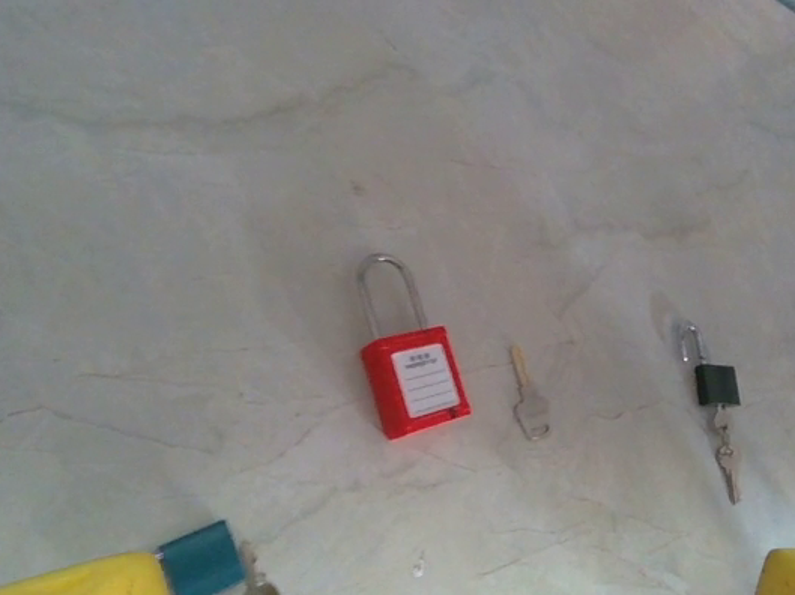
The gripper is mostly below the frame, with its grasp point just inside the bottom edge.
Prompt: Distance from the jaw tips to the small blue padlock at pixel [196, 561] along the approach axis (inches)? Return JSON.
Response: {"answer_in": 3.6}

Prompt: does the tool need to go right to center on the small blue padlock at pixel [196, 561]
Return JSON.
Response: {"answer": false}

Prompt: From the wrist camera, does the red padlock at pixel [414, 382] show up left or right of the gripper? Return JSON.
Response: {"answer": "left"}

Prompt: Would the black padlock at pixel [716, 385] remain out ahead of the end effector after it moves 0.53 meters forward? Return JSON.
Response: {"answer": false}

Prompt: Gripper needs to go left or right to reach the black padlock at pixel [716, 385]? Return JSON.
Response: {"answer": "right"}

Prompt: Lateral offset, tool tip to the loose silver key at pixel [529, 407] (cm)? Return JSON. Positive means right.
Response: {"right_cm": 4.0}

